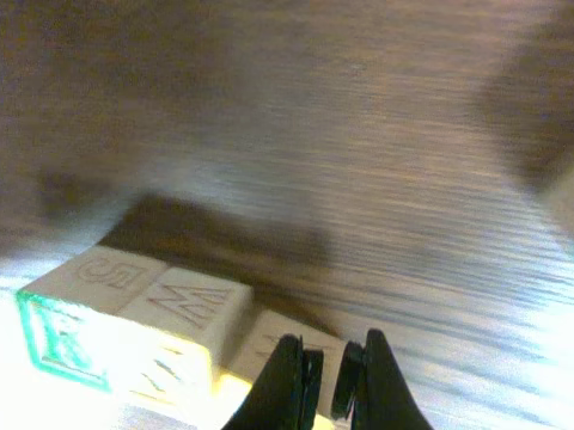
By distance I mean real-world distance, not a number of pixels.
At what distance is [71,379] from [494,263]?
130 mm

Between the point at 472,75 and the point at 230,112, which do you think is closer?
the point at 472,75

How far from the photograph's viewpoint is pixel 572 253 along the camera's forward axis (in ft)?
0.312

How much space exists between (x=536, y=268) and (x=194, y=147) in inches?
3.97

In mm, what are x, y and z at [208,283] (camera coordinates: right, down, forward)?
(-25, 22, 125)

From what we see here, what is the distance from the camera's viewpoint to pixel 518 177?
0.304ft

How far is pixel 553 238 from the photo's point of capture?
0.095 metres

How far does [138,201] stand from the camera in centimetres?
12.9

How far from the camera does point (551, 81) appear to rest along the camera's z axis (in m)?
0.084

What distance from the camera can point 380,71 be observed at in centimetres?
9.4

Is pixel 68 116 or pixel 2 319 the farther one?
pixel 2 319

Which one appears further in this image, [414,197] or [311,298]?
[311,298]

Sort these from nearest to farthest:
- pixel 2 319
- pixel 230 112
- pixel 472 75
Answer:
pixel 472 75 → pixel 230 112 → pixel 2 319

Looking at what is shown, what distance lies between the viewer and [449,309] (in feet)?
0.363

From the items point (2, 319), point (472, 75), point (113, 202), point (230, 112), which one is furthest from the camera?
point (2, 319)

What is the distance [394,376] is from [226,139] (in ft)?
0.250

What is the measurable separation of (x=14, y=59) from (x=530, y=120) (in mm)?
148

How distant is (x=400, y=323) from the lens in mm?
117

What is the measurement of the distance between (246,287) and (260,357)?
0.023 metres

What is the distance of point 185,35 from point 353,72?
0.152ft

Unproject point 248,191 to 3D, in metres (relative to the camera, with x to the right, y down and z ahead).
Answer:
(-0.011, -0.007, 0.116)

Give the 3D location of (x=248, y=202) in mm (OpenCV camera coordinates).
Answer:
(-11, -4, 117)

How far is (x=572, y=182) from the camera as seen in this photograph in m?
0.084
